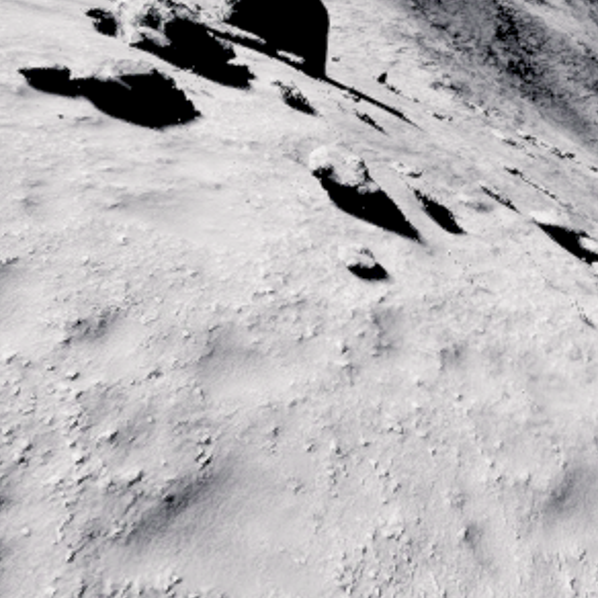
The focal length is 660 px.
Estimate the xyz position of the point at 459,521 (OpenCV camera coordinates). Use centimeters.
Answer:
(159, 212, 647)

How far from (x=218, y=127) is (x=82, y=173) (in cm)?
289

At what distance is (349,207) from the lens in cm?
991

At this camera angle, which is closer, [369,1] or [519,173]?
[519,173]

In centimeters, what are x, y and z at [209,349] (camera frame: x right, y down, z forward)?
(-87, 47, 678)

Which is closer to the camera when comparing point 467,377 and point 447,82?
point 467,377

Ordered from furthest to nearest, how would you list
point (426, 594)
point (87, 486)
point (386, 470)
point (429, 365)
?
point (429, 365), point (386, 470), point (426, 594), point (87, 486)

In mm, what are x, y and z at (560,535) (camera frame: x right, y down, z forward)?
(2720, 2407, 6810)

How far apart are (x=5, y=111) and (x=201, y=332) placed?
4.50 meters

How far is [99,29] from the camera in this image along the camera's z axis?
1272 cm

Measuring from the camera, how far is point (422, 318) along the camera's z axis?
328 inches

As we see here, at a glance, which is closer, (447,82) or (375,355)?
(375,355)

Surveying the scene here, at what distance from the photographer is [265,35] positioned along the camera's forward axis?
18115 mm

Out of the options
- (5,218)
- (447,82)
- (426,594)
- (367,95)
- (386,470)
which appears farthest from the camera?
(447,82)

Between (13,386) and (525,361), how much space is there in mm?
6000

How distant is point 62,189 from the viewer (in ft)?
26.1

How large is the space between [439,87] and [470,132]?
41.5 feet

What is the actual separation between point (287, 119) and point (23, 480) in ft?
27.0

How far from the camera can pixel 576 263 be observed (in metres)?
11.6

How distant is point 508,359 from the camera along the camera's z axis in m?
8.39

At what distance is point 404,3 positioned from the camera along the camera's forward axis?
58.6 meters

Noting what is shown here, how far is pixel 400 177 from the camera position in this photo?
12.0 m

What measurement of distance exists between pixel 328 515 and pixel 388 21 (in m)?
48.0
